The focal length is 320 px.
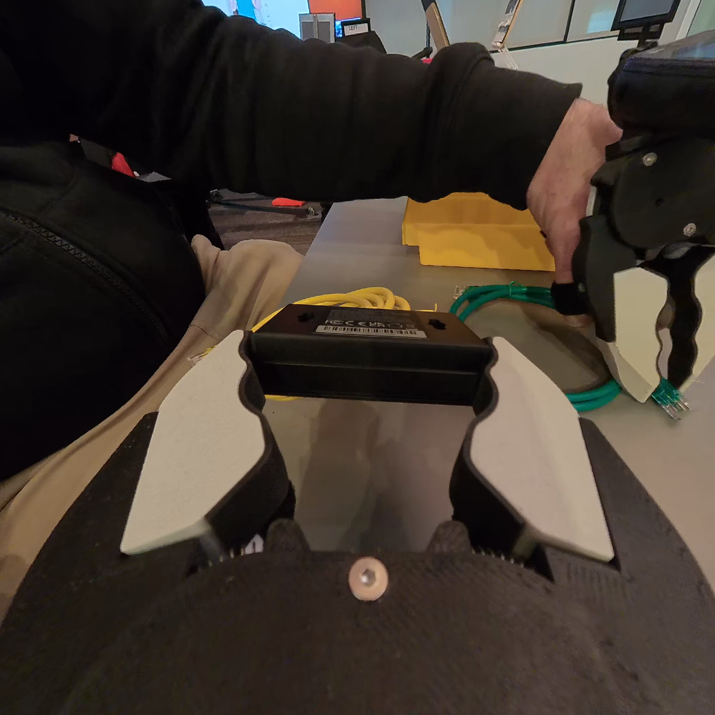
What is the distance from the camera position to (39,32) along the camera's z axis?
0.730ft

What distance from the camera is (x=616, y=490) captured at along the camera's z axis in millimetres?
65

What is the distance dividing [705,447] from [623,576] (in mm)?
199

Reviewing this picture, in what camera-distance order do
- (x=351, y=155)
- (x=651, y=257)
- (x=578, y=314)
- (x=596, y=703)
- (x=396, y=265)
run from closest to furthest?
(x=596, y=703), (x=651, y=257), (x=578, y=314), (x=351, y=155), (x=396, y=265)

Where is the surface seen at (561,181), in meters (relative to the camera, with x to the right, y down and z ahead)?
(0.125, -0.107, 0.194)

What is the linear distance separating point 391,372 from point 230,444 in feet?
0.190

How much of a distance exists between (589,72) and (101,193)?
5.390 meters

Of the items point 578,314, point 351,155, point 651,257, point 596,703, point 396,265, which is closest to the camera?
point 596,703

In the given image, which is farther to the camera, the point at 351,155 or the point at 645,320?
the point at 351,155

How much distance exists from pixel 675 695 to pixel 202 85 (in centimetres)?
36.1

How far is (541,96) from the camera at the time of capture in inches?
7.86

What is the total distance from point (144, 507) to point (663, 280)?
0.794 ft

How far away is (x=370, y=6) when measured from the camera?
3604 mm

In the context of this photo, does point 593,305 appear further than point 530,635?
Yes

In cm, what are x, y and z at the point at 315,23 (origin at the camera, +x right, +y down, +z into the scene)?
(-16.4, -133.6, 130.2)

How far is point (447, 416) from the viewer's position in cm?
21.5

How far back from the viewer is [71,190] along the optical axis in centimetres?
24.0

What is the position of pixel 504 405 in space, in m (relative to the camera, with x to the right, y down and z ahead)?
(0.041, 0.013, 0.087)

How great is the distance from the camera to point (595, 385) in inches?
8.63

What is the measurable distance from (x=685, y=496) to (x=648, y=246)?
13.0 cm

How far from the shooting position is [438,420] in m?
0.215

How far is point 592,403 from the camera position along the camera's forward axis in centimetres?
20.1

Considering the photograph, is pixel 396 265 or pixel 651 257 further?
pixel 396 265
